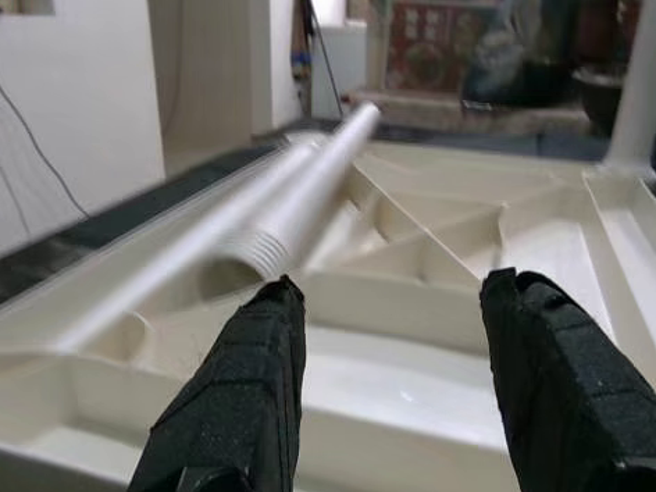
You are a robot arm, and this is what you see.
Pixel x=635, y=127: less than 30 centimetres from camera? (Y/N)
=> N
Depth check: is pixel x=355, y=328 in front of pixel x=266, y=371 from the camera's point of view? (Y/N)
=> N
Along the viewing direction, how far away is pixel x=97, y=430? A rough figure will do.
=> ~20 centimetres
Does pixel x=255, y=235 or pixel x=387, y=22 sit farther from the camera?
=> pixel x=387, y=22
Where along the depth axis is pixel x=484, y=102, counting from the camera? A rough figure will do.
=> ~107 centimetres
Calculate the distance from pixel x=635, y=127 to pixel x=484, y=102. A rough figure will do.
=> ~61 centimetres
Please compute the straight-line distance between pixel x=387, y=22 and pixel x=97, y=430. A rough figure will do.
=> ~105 centimetres
